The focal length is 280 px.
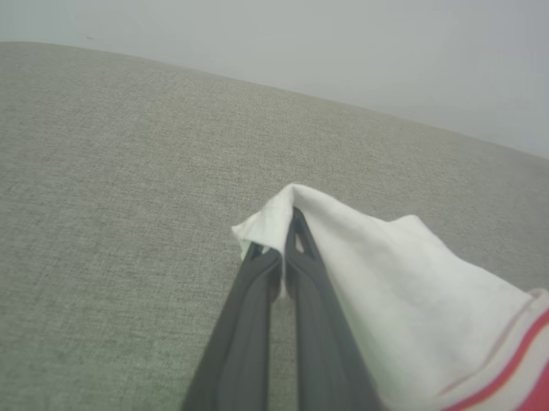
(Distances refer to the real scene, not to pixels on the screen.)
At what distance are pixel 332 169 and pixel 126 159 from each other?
156mm

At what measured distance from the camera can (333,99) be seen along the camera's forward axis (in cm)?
55.0

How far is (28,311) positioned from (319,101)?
0.329 m

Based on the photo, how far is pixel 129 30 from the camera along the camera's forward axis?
0.489m

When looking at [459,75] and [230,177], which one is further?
[459,75]

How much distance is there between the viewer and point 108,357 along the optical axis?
12.0cm

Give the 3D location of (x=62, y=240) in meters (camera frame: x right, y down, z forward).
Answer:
(-0.110, 0.018, 0.150)

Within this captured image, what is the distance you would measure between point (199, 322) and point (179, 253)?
0.040m

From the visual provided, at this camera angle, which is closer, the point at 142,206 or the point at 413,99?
the point at 142,206

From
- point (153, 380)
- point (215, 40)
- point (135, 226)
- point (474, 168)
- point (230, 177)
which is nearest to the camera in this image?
point (153, 380)

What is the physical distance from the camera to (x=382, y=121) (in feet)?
1.125

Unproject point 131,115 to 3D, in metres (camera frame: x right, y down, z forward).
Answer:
(-0.120, -0.076, 0.236)

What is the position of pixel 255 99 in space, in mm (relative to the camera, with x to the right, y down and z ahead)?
(-22, -118, 308)

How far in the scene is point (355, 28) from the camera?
1.503 feet

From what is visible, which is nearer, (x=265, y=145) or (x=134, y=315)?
(x=134, y=315)

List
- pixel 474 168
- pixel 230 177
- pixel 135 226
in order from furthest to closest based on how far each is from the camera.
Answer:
pixel 474 168 > pixel 230 177 > pixel 135 226

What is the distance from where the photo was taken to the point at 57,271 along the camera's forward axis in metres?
0.139

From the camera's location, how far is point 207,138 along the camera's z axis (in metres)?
0.231

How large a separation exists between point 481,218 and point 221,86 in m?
0.295

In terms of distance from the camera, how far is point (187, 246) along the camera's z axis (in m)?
0.160

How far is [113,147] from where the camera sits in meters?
0.204

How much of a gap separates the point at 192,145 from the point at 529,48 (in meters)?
0.626

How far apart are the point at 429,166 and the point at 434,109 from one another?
0.363 metres
